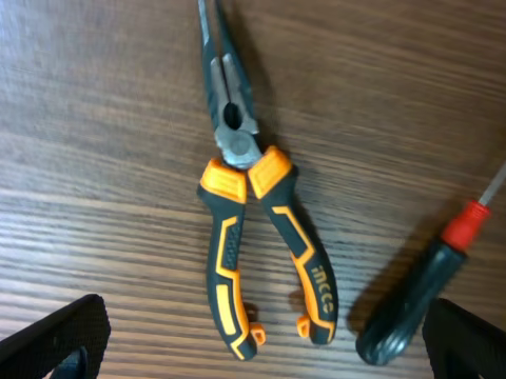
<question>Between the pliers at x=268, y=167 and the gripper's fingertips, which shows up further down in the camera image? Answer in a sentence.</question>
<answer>The gripper's fingertips are further down in the camera image.</answer>
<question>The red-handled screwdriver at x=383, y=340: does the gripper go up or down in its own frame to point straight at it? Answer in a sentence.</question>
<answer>For pointing at the red-handled screwdriver at x=383, y=340, the required vertical shift in gripper coordinates is down.</answer>
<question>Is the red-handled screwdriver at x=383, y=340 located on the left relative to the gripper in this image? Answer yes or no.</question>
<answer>no</answer>
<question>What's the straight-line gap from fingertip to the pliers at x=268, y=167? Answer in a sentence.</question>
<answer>Measured at the fingertips, my distance to the pliers at x=268, y=167 is 61 mm.</answer>
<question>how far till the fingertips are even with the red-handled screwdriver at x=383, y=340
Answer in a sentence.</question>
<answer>The forward distance from the fingertips along the gripper's axis to the red-handled screwdriver at x=383, y=340 is 51 mm.</answer>
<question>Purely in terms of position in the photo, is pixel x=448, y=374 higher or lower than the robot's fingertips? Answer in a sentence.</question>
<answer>Pixel x=448, y=374 is lower in the photo.</answer>
